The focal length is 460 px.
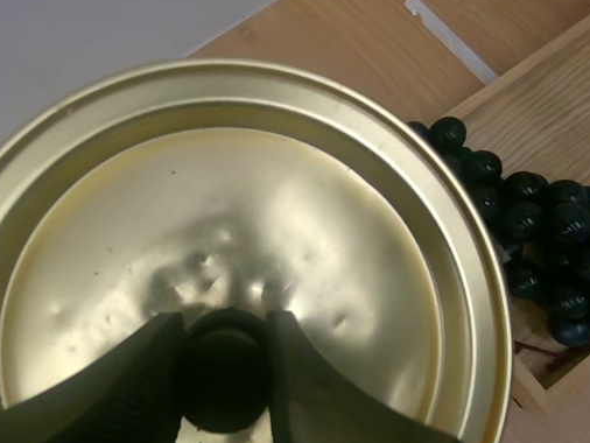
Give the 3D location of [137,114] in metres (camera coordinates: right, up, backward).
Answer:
(-0.051, 0.035, -0.146)

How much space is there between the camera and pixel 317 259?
15.1cm

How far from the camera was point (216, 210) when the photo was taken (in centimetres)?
15.0

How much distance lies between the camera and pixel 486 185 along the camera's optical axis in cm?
24.8

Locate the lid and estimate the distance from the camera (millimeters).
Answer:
[213,248], 148 millimeters

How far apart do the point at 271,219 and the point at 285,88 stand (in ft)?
0.144

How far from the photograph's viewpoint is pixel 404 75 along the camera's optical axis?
0.318 meters

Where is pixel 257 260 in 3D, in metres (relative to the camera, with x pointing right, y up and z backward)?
(-0.013, -0.013, -0.149)

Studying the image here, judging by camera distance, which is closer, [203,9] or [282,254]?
[282,254]

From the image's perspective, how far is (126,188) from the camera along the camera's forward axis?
0.148 metres

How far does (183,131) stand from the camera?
0.500 ft

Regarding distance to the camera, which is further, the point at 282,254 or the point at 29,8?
the point at 29,8

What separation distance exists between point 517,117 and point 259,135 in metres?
0.218

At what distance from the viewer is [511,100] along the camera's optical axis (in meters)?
0.303

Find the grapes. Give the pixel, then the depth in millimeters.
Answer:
(550, 238), 232 millimeters

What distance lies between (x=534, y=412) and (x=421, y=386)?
15.4 centimetres

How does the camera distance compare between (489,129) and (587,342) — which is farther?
(489,129)

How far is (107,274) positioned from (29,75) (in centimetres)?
24.6

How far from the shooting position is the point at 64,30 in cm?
32.5
